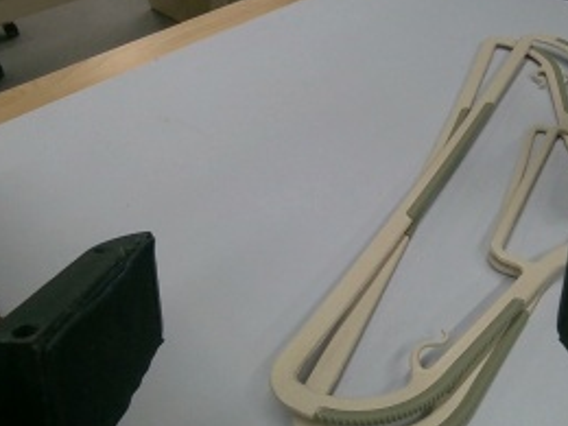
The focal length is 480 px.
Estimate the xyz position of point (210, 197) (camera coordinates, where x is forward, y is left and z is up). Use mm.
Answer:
(320, 48, 10)

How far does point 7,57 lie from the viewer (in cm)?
185.0

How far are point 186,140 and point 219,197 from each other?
73 mm

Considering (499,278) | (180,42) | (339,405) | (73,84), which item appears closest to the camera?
(339,405)

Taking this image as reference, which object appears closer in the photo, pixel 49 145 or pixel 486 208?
pixel 486 208

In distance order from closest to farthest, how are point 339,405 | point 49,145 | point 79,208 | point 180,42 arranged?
point 339,405, point 79,208, point 49,145, point 180,42

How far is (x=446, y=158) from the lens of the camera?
33.0 cm

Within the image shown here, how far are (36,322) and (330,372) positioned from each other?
17.7cm

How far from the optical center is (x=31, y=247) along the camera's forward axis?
29.8cm

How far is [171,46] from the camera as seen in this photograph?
520mm

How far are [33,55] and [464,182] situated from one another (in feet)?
6.430

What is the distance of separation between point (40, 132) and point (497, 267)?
1.156 feet

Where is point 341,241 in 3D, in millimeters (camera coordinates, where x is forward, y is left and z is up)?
(285, -36, -17)

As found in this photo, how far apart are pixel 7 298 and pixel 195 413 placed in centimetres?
13.3

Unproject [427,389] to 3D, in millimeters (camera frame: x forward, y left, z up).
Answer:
(205, -64, -79)

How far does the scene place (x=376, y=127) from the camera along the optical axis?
36.6 cm

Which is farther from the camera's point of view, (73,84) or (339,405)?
(73,84)

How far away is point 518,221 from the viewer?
287mm

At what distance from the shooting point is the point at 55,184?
34.1 centimetres

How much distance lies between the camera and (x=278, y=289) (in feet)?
0.862

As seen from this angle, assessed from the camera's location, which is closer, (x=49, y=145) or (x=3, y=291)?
(x=3, y=291)

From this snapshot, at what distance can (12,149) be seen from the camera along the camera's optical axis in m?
0.375

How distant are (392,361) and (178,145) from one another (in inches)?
8.98
